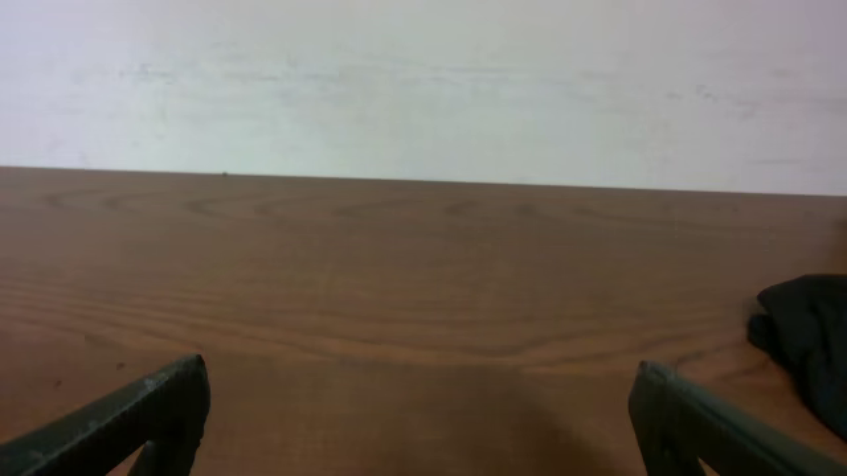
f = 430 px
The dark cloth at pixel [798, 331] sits 358 mm from the gripper's fingertips.
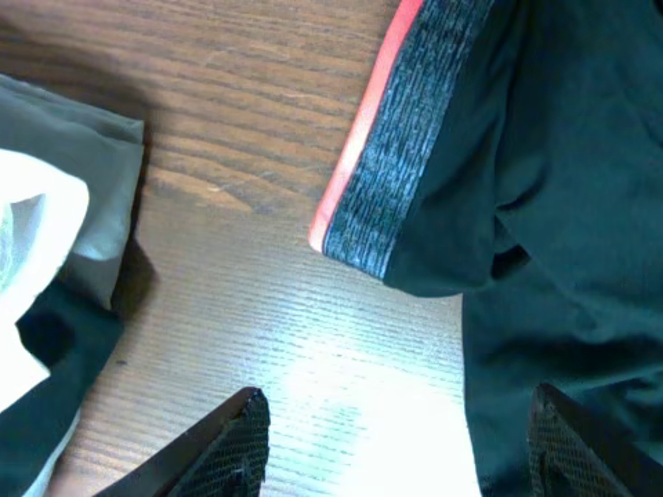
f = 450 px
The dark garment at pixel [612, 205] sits 199 mm from the gripper's fingertips.
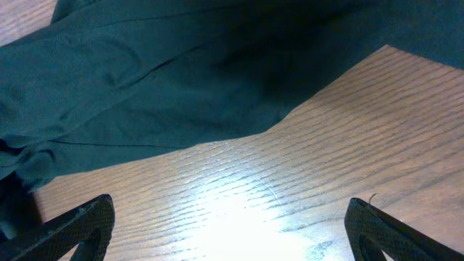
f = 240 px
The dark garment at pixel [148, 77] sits 155 mm from the gripper's fingertips.
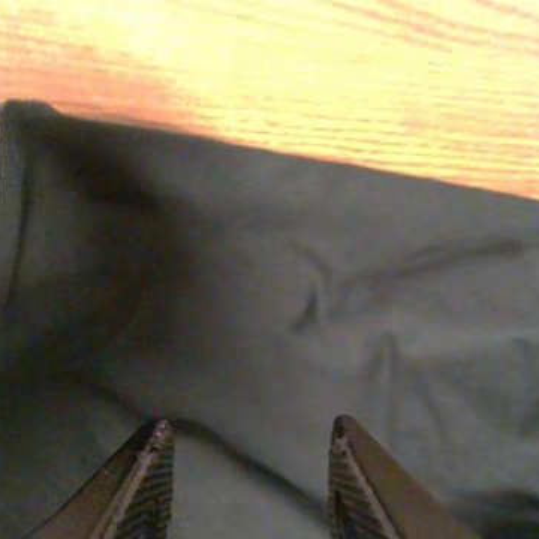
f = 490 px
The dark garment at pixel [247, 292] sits 118 mm from the gripper's fingertips.
